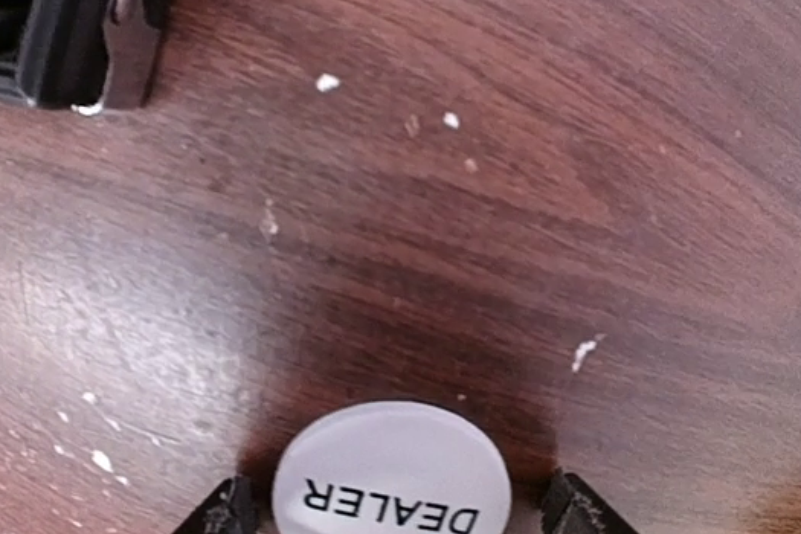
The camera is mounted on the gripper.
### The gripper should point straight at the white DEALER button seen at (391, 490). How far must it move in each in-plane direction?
2 mm left, 10 mm up

